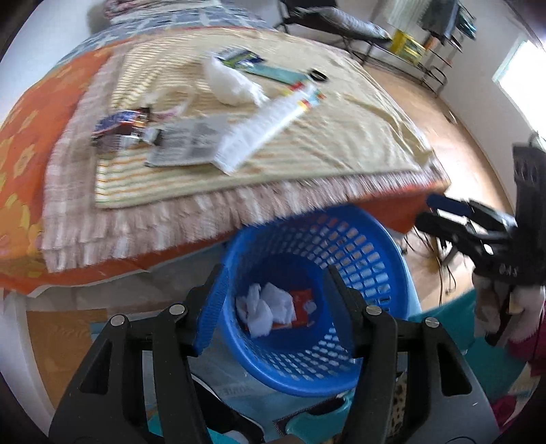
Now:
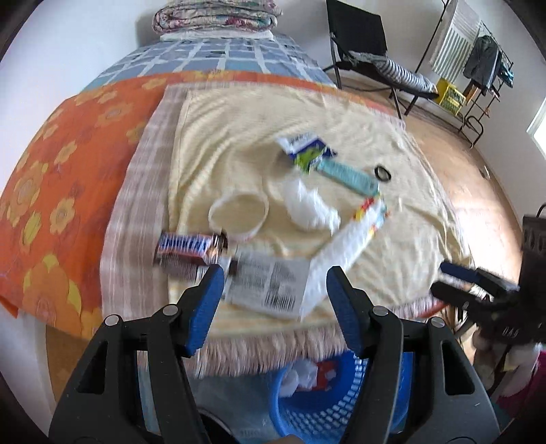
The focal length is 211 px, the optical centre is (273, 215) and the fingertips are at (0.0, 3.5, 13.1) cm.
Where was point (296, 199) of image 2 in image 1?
[214, 71]
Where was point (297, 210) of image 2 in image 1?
[217, 81]
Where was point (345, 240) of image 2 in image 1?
[271, 107]
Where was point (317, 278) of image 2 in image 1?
[242, 134]
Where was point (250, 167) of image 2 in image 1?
[183, 77]
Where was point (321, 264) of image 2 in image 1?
[246, 123]
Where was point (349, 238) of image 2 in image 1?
[275, 106]
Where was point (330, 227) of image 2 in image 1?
[255, 98]
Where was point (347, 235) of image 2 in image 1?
[273, 103]
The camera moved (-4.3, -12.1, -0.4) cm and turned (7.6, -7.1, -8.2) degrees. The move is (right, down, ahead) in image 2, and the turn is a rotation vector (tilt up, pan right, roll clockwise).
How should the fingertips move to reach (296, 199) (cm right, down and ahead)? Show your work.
Match in image 1: (214, 71)
Lens distortion: too large to triangulate
Depth ~ 21.3 cm
Right of the camera = (x - centre x) * depth / focal length = (296 - 273) * 21.3 / 211 = 2.3 cm
Down from the camera = (y - centre y) * depth / focal length = (199 - 215) * 21.3 / 211 = -1.6 cm
Offset = (right, down, depth) - fingertips = (2.3, -1.6, 21.3) - (0.0, 3.5, 13.1) = (2.3, -5.1, 8.2) cm
Between the fingers? no
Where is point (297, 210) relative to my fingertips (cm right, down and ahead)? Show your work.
Match in image 1: (217, 81)
Lens distortion: too large to triangulate
Depth ~ 21.9 cm
Right of the camera = (x - centre x) * depth / focal length = (297 - 273) * 21.9 / 211 = 2.5 cm
Down from the camera = (y - centre y) * depth / focal length = (210 - 215) * 21.9 / 211 = -0.5 cm
Offset = (right, down, depth) - fingertips = (2.5, -0.5, 21.9) - (0.0, 3.5, 13.1) = (2.5, -4.0, 8.8) cm
Between the fingers? no
